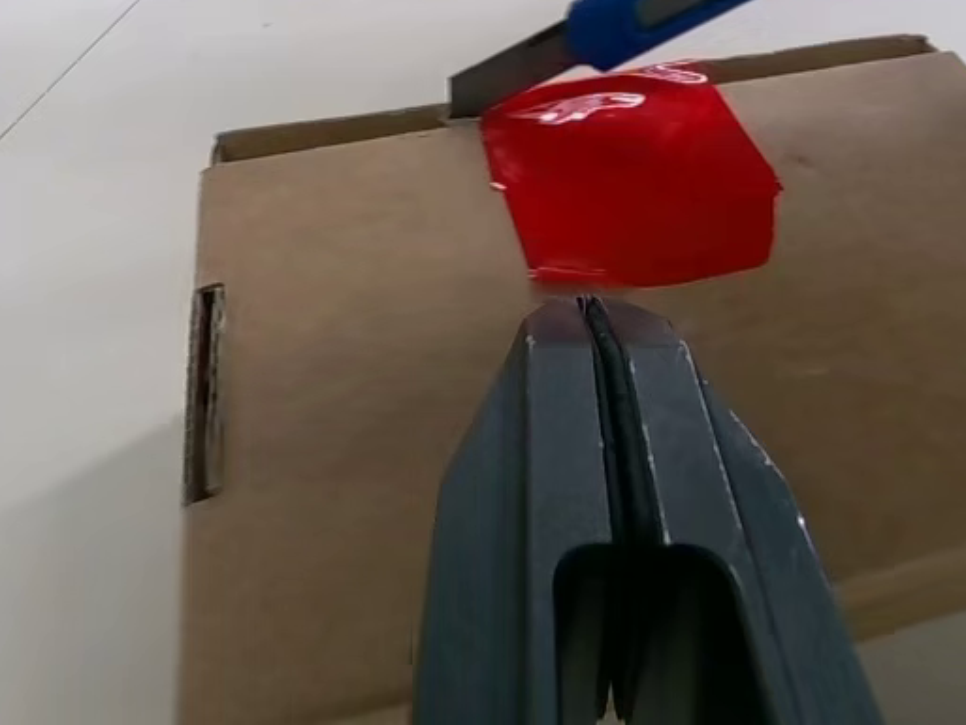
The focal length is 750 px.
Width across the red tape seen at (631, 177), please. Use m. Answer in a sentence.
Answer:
Edge to edge, the red tape seen at (631, 177) spans 0.045 m.
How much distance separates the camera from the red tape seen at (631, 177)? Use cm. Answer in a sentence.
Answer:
The red tape seen at (631, 177) has a depth from the camera of 12.6 cm.
